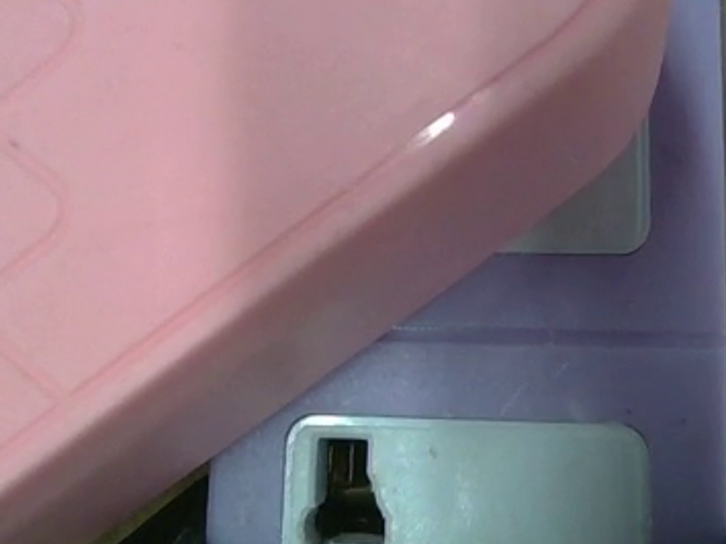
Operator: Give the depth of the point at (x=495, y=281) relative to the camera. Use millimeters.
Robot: 77 mm
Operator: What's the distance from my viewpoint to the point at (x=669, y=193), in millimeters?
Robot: 76 mm
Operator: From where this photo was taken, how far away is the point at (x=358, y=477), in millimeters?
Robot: 80 mm
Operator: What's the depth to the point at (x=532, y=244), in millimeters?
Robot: 77 mm
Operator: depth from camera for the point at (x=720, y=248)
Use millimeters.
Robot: 74 mm
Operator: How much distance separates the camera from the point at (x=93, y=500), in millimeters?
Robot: 66 mm
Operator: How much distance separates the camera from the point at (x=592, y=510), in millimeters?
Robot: 72 mm
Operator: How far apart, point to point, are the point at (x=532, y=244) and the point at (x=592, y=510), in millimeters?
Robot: 25 mm
